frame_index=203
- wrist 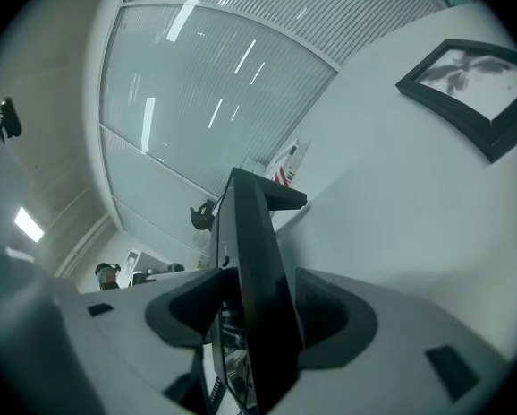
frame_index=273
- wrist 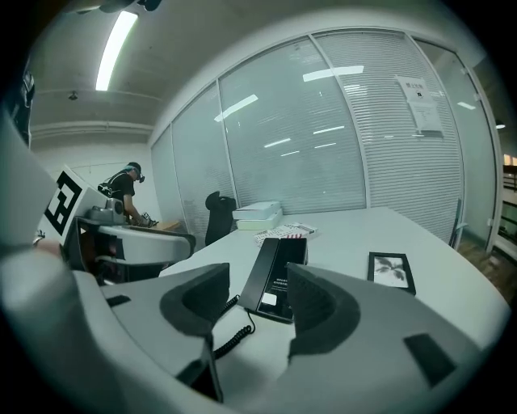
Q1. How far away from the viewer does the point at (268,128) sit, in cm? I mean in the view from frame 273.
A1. That's 90.6 cm.

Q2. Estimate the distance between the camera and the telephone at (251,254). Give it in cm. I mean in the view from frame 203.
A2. 10.4 cm.

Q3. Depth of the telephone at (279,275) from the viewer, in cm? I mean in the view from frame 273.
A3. It's roughly 24.0 cm from the lens.

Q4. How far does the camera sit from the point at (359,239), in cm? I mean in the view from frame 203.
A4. 9.9 cm or so.

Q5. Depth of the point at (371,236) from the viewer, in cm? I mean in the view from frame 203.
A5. Around 8.9 cm.

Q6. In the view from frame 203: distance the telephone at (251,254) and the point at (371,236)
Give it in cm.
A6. Approximately 9.8 cm.

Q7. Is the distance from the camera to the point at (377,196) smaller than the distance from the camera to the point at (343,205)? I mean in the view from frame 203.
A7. yes

